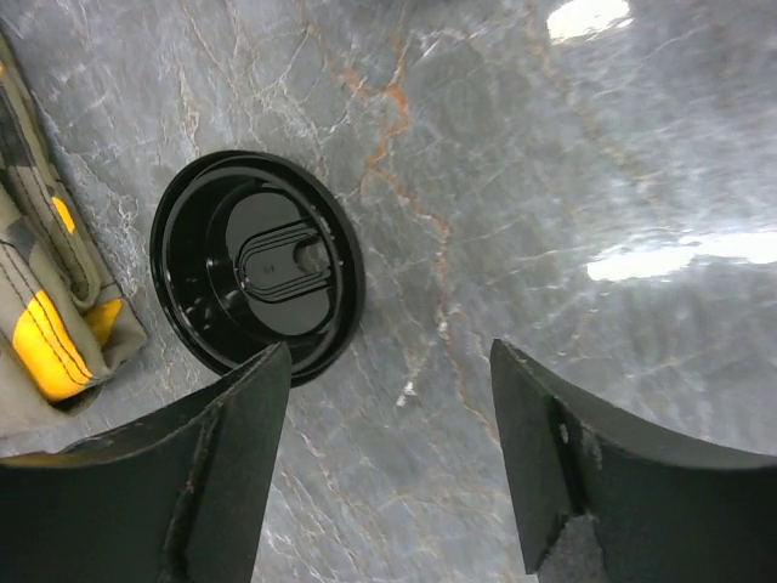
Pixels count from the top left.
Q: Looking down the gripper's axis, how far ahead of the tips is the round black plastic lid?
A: 5 cm.
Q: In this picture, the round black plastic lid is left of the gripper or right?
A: Left.
